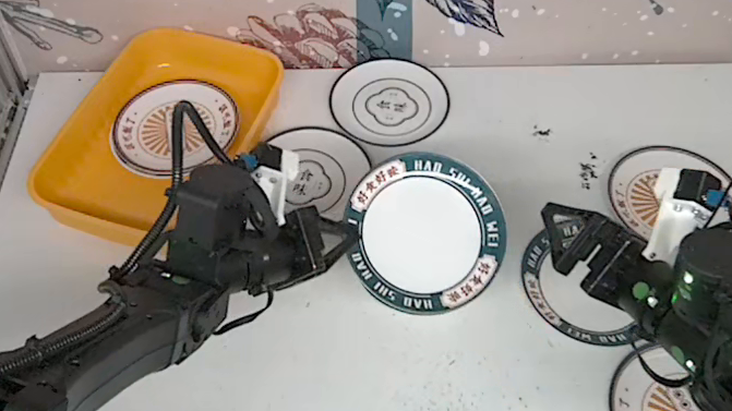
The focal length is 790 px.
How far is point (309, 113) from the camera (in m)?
1.174
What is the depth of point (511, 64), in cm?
124.3
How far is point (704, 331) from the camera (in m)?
0.621
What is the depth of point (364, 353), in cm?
94.6
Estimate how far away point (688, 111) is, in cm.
118.5
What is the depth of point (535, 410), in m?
0.898
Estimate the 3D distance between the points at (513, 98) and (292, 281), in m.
0.540
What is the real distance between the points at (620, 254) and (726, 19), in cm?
67.5
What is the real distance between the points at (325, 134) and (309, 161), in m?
0.048
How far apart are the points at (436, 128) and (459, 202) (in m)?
0.267
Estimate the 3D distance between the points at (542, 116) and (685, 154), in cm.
20.3
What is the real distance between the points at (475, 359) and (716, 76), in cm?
61.7
